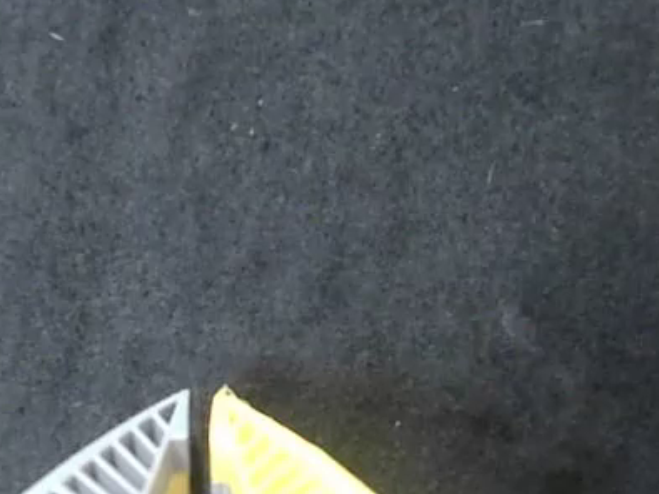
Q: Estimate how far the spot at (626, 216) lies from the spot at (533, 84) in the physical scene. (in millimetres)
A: That's roughly 29mm.
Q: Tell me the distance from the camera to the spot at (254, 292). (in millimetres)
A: Estimated at 140mm.
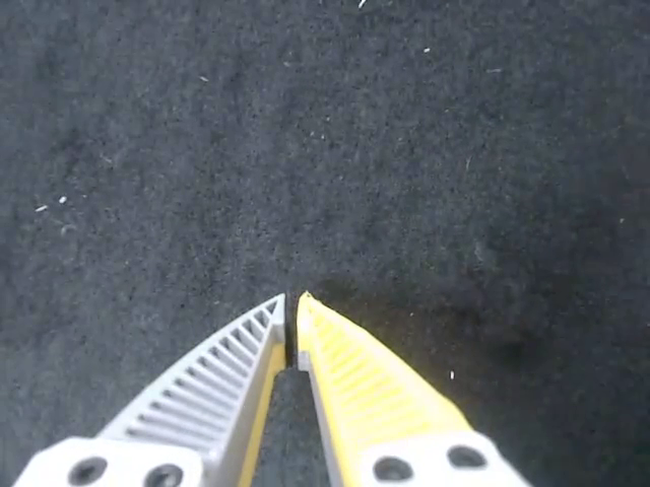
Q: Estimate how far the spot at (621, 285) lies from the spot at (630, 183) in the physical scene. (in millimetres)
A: That's roughly 30mm.
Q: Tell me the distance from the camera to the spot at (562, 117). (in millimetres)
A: Estimated at 138mm.
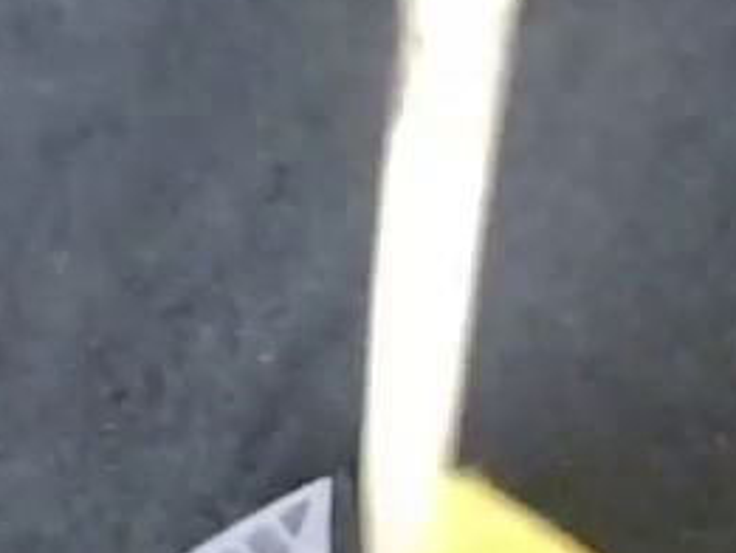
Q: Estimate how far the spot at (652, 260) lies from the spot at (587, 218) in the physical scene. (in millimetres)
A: That's roughly 8mm.
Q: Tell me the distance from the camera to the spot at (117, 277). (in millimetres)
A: Estimated at 131mm.
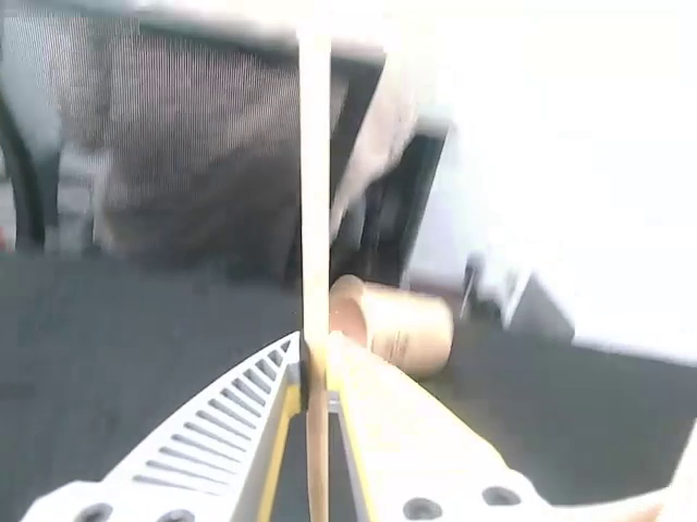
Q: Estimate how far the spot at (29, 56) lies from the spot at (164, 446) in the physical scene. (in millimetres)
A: That's roughly 592mm.
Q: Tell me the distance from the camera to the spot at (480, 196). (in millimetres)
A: Estimated at 1467mm.
